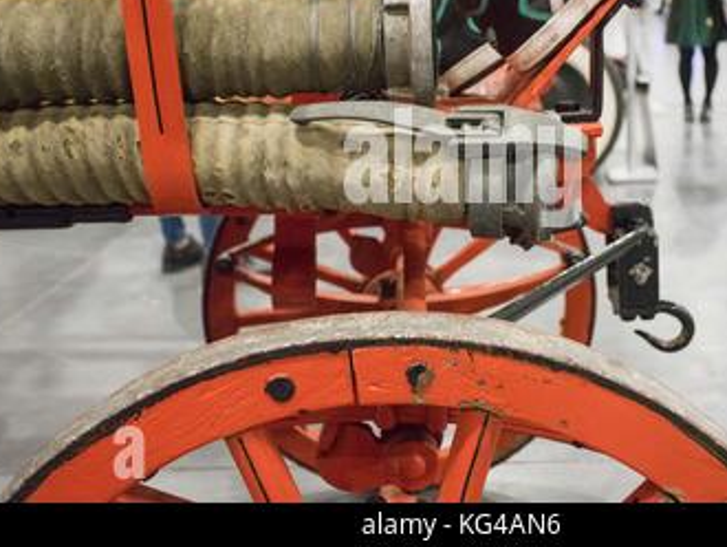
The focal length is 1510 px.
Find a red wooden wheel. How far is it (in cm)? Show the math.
Position in the image: (408, 387)
Endpoints: (12, 486), (712, 426)
Apparent size = sqrt((712 - 12)^2 + (486 - 426)^2) = 703 px
Physical size: about 52.0 cm
Depth = focal length * physical size / apparent size = 1510 * 52.0 / 703 = 111.7 cm
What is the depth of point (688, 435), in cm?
112.5
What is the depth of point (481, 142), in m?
1.173
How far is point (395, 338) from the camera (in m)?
1.111
